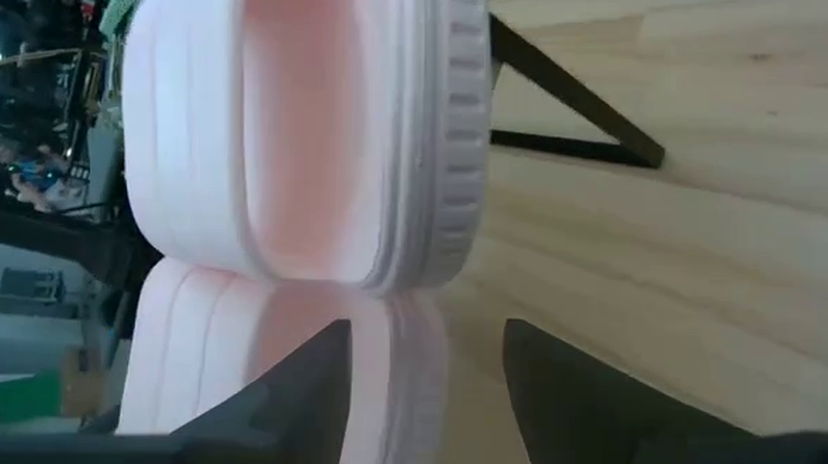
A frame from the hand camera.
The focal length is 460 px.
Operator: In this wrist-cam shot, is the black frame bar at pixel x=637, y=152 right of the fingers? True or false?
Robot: true
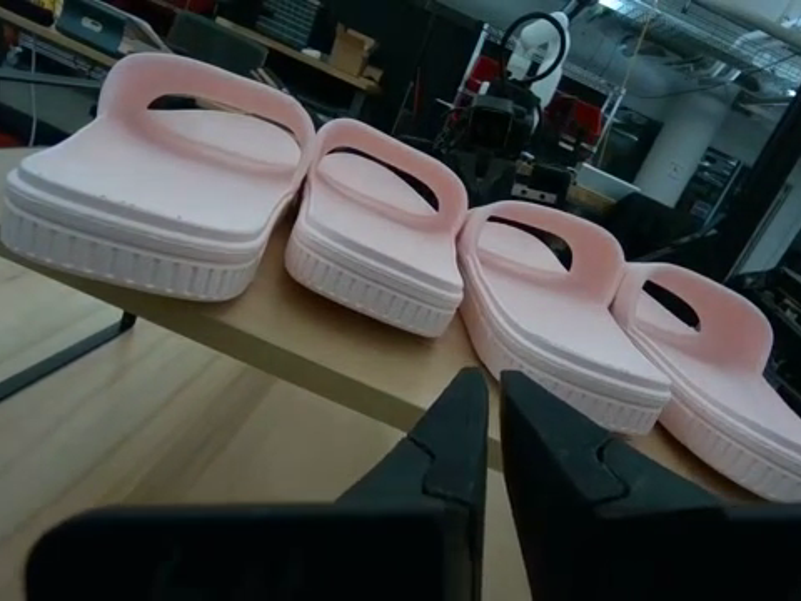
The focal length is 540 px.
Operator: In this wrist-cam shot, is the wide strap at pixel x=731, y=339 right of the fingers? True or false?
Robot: true
